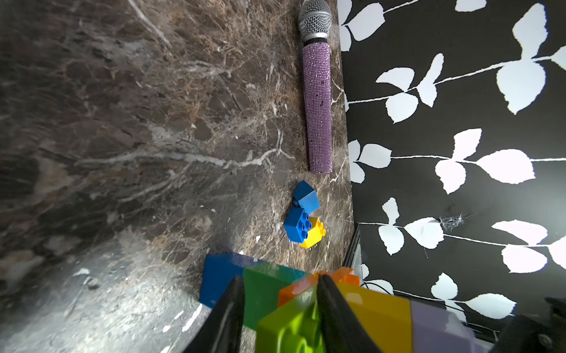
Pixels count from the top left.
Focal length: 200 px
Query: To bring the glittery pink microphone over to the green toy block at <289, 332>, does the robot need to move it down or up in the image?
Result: down
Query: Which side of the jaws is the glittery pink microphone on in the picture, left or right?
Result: right
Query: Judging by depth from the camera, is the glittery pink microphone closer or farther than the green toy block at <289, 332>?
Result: farther
